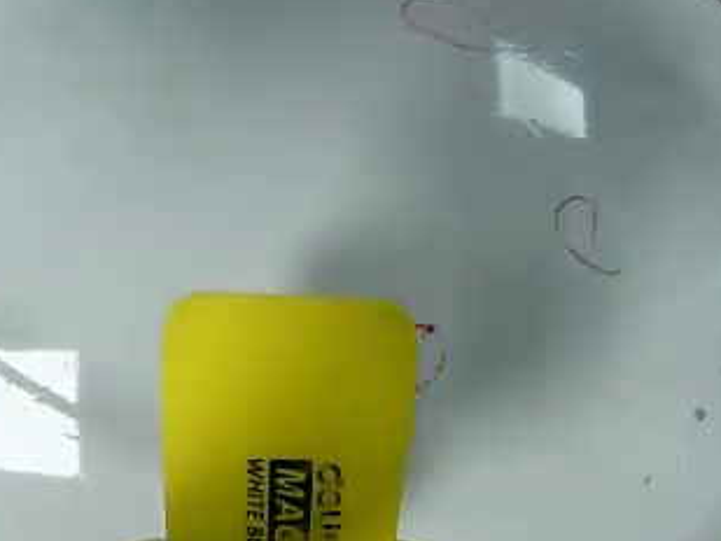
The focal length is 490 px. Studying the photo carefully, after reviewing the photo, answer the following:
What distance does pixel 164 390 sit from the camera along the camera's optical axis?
0.081 m

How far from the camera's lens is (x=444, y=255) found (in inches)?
7.92

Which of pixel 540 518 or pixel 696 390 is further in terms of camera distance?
pixel 696 390

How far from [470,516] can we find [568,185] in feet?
0.524

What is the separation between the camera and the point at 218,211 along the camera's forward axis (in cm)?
17.9

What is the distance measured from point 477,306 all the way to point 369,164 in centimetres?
7.3

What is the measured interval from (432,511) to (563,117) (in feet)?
0.639

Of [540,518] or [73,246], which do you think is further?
[540,518]

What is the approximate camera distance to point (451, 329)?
20.0 cm

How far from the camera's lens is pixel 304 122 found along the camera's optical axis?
0.190 meters

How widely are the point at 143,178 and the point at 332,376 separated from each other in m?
0.128

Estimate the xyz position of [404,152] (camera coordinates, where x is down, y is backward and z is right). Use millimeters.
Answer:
(-49, -200, 19)

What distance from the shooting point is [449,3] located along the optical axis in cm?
21.1

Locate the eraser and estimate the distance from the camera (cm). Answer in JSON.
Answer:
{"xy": [288, 465], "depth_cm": 8.3}

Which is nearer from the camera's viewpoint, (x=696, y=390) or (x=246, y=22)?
(x=246, y=22)

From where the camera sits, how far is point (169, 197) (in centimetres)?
17.5

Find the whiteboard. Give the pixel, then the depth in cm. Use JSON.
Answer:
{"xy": [101, 115], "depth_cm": 17.0}

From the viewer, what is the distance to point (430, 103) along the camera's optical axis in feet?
0.670

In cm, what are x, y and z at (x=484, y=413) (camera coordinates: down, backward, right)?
(6.0, -20.3, 5.5)
